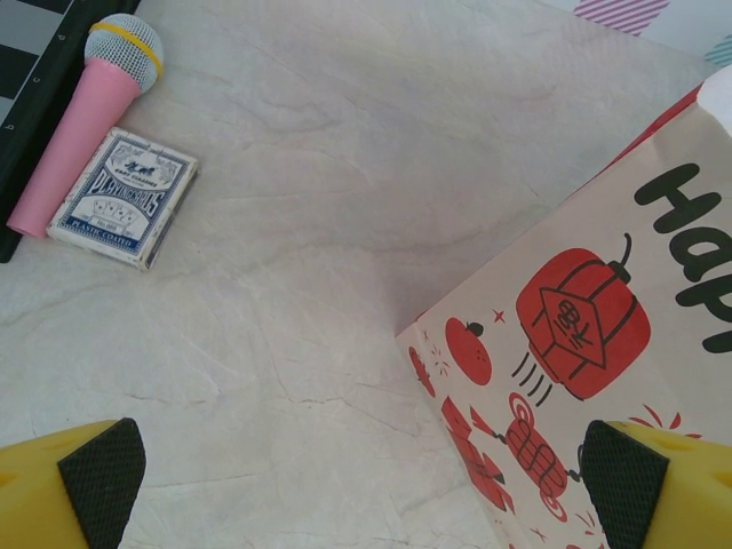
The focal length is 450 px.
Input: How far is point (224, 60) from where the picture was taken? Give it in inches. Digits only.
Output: 15.3
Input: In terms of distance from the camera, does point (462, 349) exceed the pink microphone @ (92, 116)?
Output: No.
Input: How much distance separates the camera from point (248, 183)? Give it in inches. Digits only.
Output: 14.0
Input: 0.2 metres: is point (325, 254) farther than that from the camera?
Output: Yes.
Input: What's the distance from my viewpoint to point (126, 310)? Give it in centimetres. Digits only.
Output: 30.4
